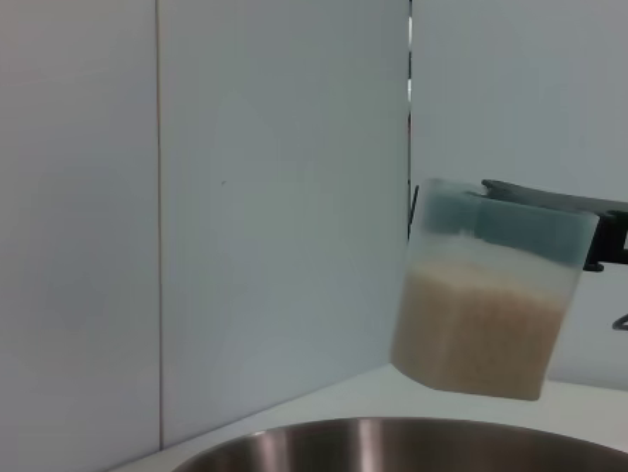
Q1. Q: distance between point (536, 119) and point (527, 403) in inches? Return JSON.
A1. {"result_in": 11.3}

Q2. Range to point (527, 403) in inches? Return JSON.
A2. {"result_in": 32.0}

Q3. please estimate depth for point (448, 71)
Use inches. Return JSON.
A3. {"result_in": 36.9}

